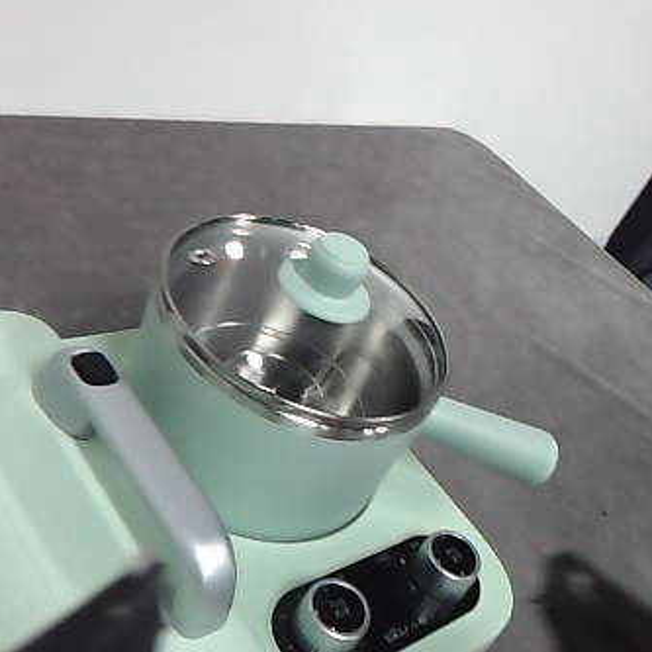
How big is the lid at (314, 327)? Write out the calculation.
Physical size ~ 15.2 cm
Opposite edges: (165, 274), (445, 375)
Apparent size = sqrt((445 - 165)**2 + (375 - 274)**2) = 298 px
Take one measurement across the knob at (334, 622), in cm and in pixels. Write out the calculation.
Physical size ~ 3.4 cm
Opposite edges: (297, 604), (364, 637)
Apparent size = sqrt((364 - 297)**2 + (637 - 604)**2) = 75 px
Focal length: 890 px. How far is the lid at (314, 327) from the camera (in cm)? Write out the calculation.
Distance = focal length * physical size / apparent size = 890 * 15.2 / 298 = 45.4 cm
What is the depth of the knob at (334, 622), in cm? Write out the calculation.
Distance = focal length * physical size / apparent size = 890 * 3.4 / 75 = 40.3 cm
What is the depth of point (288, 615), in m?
0.42
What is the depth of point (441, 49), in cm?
104.1
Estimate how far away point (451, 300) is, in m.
0.82
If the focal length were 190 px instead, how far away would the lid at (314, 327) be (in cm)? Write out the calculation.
Distance = focal length * physical size / apparent size = 190 * 15.2 / 298 = 9.7 cm
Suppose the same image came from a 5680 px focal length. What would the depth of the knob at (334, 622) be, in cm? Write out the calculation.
Distance = focal length * physical size / apparent size = 5680 * 3.4 / 75 = 257.5 cm
